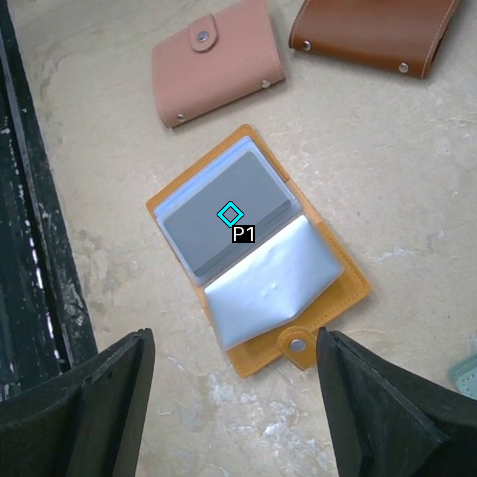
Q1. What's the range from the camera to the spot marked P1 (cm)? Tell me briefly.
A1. The spot marked P1 appears at a camera distance of 31.1 cm.

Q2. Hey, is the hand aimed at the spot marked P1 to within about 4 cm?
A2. No

